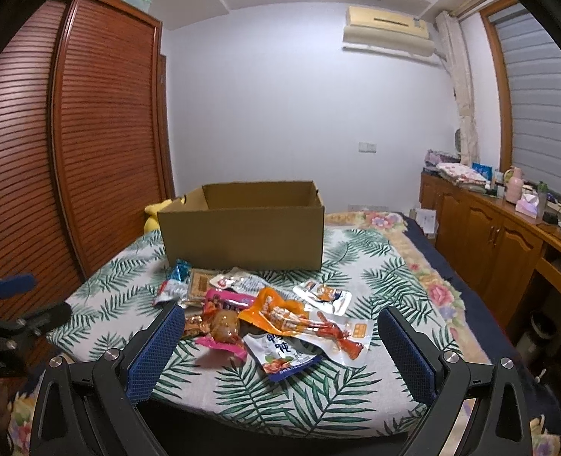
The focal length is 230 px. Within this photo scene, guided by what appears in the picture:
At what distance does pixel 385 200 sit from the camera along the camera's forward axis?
7.116ft

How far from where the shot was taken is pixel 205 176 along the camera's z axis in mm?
2265

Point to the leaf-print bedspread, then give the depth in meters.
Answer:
[325, 381], 0.209 meters

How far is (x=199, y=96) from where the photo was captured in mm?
1946

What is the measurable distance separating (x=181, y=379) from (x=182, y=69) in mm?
2598

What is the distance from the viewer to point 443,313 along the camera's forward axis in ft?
1.936

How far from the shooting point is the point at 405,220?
1.381m

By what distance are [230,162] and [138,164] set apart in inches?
47.95

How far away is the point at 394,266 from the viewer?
0.419m

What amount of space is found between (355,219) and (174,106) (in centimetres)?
207.1

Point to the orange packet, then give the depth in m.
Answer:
(276, 313), 0.277 m

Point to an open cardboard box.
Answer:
[246, 230]

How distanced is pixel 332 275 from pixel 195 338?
0.838 ft

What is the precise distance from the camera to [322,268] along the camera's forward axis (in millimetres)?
432

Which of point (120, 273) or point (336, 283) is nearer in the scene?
point (336, 283)

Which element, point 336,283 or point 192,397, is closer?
point 192,397

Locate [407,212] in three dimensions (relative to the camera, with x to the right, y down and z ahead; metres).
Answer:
(1.336, -0.175, 2.179)

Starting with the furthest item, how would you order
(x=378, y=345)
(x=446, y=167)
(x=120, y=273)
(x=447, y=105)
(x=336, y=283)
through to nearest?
(x=447, y=105) > (x=446, y=167) > (x=120, y=273) > (x=336, y=283) > (x=378, y=345)

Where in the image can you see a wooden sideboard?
[503,237]

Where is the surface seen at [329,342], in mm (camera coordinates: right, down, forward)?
(59, 137, 251)

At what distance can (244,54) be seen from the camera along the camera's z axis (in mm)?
1758
